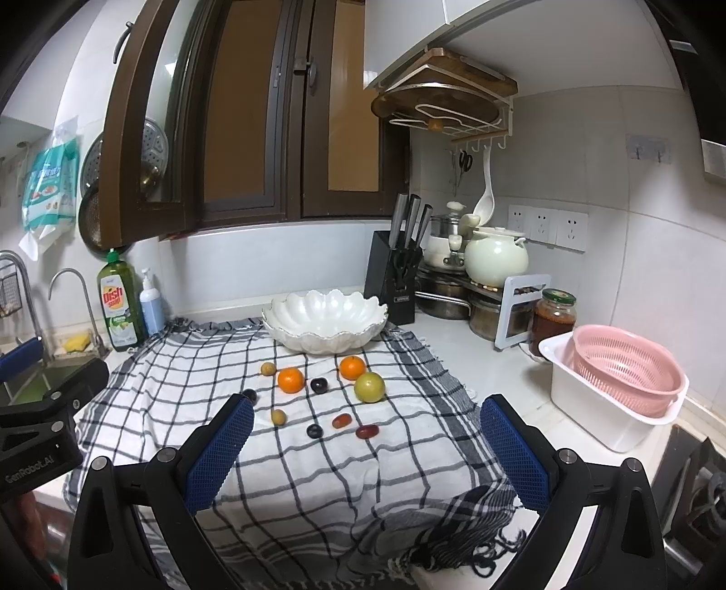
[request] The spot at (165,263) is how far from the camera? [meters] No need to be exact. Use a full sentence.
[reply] The estimated depth of the spot at (165,263) from the camera is 0.60 meters.
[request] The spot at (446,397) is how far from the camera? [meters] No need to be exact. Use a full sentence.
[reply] The estimated depth of the spot at (446,397) from the camera is 0.43 meters.
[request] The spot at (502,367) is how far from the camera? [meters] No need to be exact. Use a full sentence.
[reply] The estimated depth of the spot at (502,367) from the camera is 0.52 meters.
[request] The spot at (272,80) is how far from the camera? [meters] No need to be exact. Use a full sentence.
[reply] The estimated depth of the spot at (272,80) from the camera is 0.64 meters.
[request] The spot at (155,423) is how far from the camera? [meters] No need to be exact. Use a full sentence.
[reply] The estimated depth of the spot at (155,423) from the camera is 0.32 meters.
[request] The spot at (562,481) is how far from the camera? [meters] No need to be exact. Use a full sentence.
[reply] The estimated depth of the spot at (562,481) from the camera is 0.05 meters.
